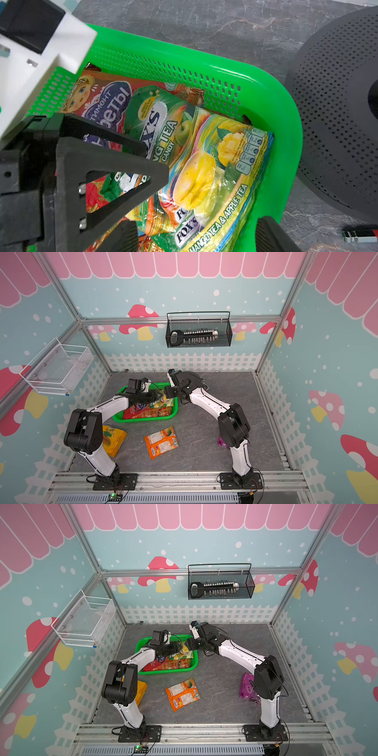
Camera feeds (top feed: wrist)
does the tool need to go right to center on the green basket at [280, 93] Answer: yes
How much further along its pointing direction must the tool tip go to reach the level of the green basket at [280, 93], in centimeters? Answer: Around 11.0 cm forward.
